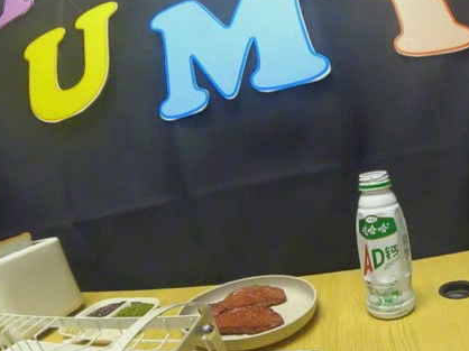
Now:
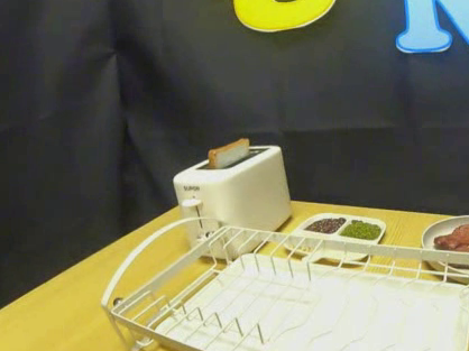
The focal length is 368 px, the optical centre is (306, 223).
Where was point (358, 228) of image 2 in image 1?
[133, 308]
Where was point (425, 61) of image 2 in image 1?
[188, 124]
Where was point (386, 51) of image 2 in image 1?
[154, 122]
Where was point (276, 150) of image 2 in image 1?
[53, 240]
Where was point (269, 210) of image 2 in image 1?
[52, 299]
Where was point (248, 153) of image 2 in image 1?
[27, 245]
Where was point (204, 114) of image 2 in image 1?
[12, 214]
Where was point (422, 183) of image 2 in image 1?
[203, 253]
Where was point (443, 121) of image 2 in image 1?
[208, 183]
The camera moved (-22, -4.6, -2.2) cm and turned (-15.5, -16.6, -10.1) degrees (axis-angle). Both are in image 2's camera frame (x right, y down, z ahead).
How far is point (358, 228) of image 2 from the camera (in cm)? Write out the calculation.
In image 1: (133, 308)
Lens distortion: too large to triangulate
Depth by eye ≈ 65.1 cm
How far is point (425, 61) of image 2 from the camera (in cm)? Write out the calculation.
In image 1: (188, 124)
Lens distortion: too large to triangulate
Depth by eye ≈ 60.5 cm
